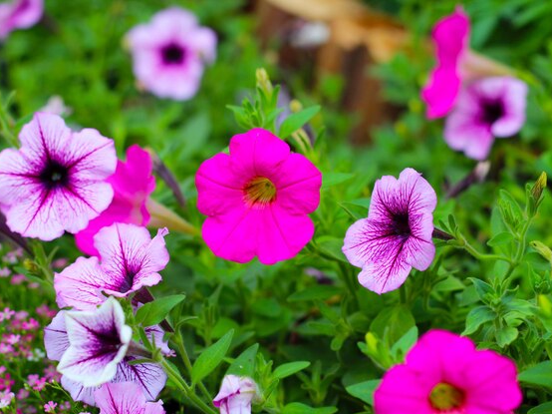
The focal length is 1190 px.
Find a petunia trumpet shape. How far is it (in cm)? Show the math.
Pixel: (257, 200)
Opposite edges: (249, 260), (265, 130)
Size in pixels = sqrt((265 - 249)**2 + (260 - 130)**2) = 131 px
Actual size ~ 6.2 cm
Depth = focal length * actual size / size in pixels = 1190 * 6.2 / 131 = 56.3 cm
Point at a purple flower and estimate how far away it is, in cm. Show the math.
Pixel: (52, 179)
Opposite edges: (1, 207), (113, 142)
Size in pixels = sqrt((113 - 1)**2 + (207 - 142)**2) = 129 px
Actual size ~ 6.4 cm
Depth = focal length * actual size / size in pixels = 1190 * 6.4 / 129 = 59.0 cm
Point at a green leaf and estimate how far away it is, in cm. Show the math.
Pixel: (210, 357)
Opposite edges: (191, 382), (234, 331)
Size in pixels = sqrt((234 - 191)**2 + (382 - 331)**2) = 67 px
Actual size ~ 3.0 cm
Depth = focal length * actual size / size in pixels = 1190 * 3.0 / 67 = 53.3 cm
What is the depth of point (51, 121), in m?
0.582
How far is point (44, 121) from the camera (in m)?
0.582
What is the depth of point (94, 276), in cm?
53.7
